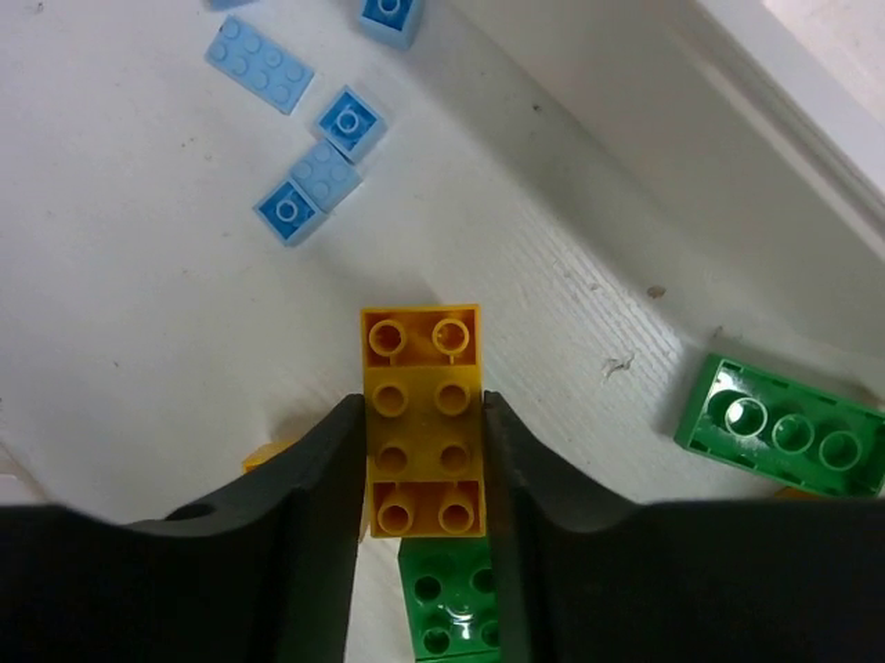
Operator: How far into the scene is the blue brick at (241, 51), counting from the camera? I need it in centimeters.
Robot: Looks like 17.1cm.
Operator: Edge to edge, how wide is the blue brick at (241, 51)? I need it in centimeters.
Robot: Around 1.6cm across.
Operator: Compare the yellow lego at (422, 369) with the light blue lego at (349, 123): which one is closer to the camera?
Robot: The yellow lego is nearer the lens.
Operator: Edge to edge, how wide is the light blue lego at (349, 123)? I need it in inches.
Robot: My estimate is 0.7in.
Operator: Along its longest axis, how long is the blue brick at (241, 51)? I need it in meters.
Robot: 0.032m, roughly.
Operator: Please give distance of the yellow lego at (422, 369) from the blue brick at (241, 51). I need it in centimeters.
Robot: Estimated: 11.8cm.
